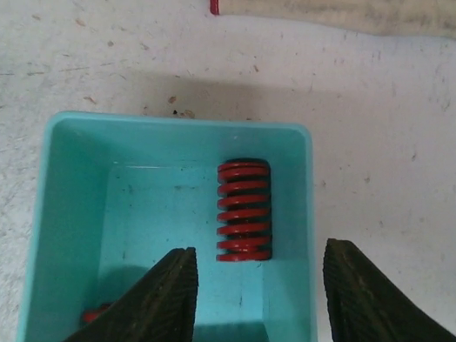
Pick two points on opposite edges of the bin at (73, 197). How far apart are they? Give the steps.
Actual size: about 10.5 cm
Edges: (32, 232), (312, 232)
Size in pixels = 312 - 32 = 280 px
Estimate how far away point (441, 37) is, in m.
0.264
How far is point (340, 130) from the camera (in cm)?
22.8
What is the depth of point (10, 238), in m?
0.176
